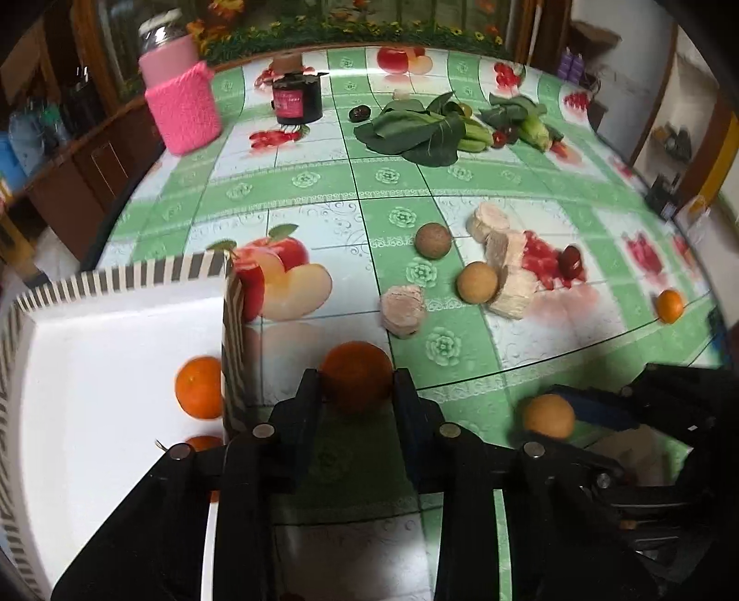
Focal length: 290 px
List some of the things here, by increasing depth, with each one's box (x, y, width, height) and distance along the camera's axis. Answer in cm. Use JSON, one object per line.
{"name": "beige cylindrical chunk", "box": [487, 266, 51, 53], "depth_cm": 13.3}
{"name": "beige cylindrical chunk", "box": [380, 285, 46, 53], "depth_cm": 13.5}
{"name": "round brown ball", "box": [456, 261, 42, 43], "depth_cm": 14.4}
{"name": "beige cylindrical chunk", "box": [485, 230, 41, 43], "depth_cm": 15.3}
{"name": "round brown ball", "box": [415, 222, 38, 37], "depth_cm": 16.0}
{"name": "beige cylindrical chunk", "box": [467, 202, 43, 42], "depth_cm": 17.1}
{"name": "green leafy vegetable", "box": [402, 113, 64, 54], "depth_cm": 23.2}
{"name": "black jar", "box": [272, 72, 54, 53], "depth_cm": 25.1}

